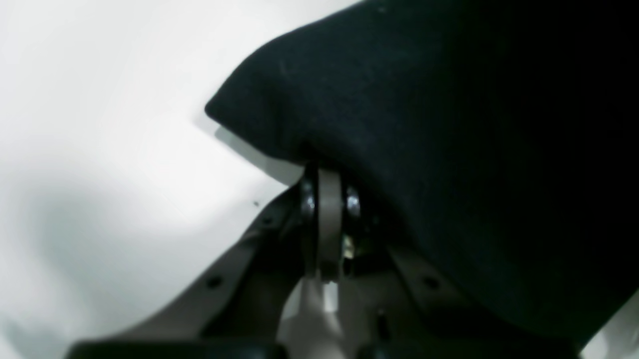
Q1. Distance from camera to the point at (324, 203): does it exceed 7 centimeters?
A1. yes

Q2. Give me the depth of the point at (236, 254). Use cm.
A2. 7.1 centimeters

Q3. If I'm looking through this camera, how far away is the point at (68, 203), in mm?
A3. 112 millimeters

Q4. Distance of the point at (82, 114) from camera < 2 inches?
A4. no

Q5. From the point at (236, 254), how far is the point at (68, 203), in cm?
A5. 9.4 centimeters

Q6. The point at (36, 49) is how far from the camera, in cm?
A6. 11.4 centimeters

